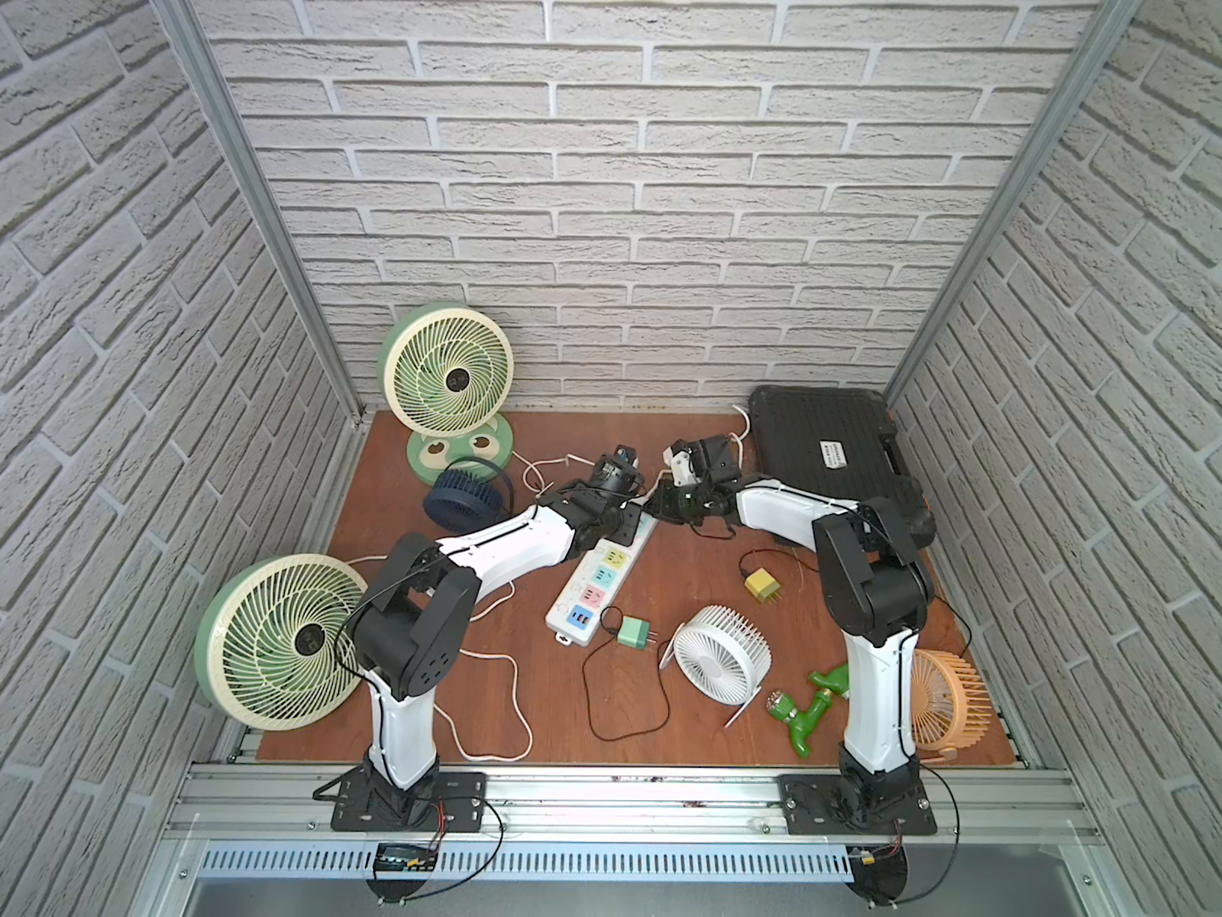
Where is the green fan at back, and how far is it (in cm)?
(447, 367), 93.0 cm
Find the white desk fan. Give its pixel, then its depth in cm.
(721, 655), 76.7 cm
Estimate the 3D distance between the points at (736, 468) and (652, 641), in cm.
30.8
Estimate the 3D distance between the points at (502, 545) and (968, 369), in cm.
91.1
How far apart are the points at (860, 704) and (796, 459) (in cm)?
51.9
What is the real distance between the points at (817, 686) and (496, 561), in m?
0.588
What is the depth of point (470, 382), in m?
0.963
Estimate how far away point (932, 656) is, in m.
0.762
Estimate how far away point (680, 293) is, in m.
1.045
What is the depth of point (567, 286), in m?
1.029
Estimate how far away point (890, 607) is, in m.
0.571
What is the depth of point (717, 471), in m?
0.837
